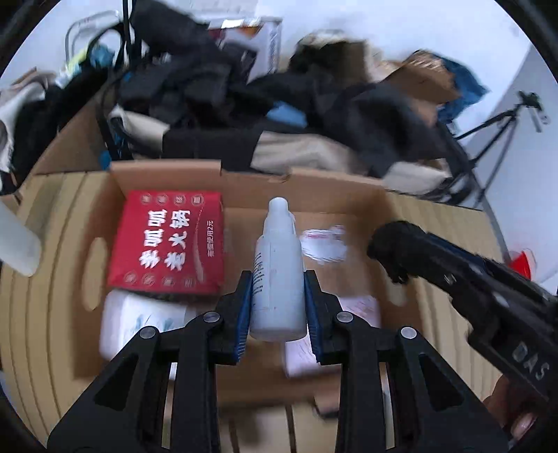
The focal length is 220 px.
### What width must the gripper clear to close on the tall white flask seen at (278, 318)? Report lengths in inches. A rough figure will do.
1 inch.

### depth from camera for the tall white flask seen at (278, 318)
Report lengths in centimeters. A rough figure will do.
9 centimeters.

